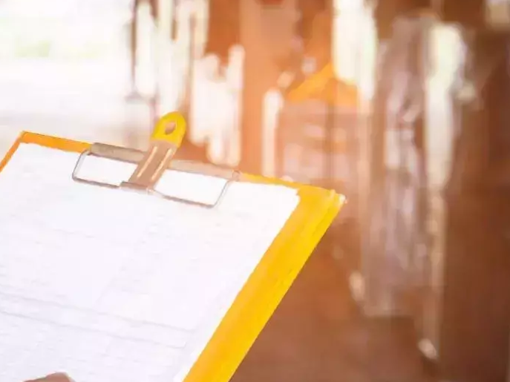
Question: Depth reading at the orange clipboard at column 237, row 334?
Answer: Estimated at 1.29 metres.

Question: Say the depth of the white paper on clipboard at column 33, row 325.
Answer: The camera is 1.37 metres from the white paper on clipboard at column 33, row 325.

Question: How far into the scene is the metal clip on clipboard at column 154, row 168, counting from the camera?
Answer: It's 1.40 metres away.

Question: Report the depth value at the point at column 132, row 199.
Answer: The depth is 1.40 metres.

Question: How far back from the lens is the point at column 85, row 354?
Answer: About 1.34 metres.

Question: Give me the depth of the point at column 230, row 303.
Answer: 1.31 metres, roughly.

